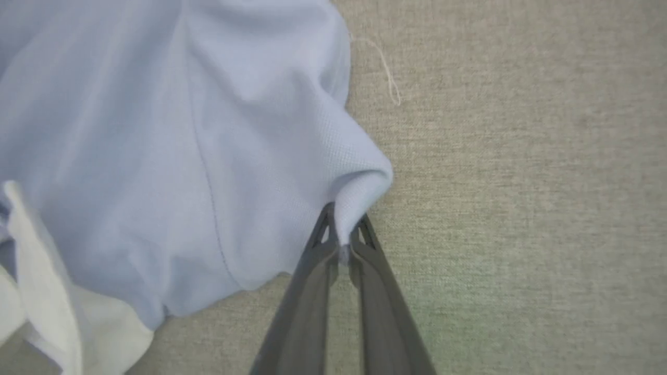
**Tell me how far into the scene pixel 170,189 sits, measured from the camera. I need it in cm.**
12.8

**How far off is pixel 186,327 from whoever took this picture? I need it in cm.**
13.1

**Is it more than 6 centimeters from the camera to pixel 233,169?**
yes

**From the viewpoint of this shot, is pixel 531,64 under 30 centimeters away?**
yes

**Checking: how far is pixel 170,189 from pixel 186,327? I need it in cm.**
7.2

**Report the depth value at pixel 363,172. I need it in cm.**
9.5

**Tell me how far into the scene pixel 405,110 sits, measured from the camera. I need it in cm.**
11.9

